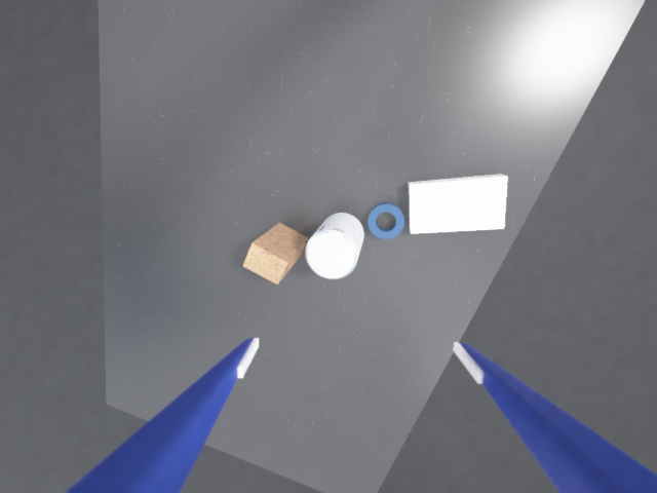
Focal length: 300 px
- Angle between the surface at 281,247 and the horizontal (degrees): 90
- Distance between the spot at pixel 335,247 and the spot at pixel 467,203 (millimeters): 203
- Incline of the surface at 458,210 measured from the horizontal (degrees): 0
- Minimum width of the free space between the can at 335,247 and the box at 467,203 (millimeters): 74
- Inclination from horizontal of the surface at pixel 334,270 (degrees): 0
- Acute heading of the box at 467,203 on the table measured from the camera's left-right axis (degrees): 7
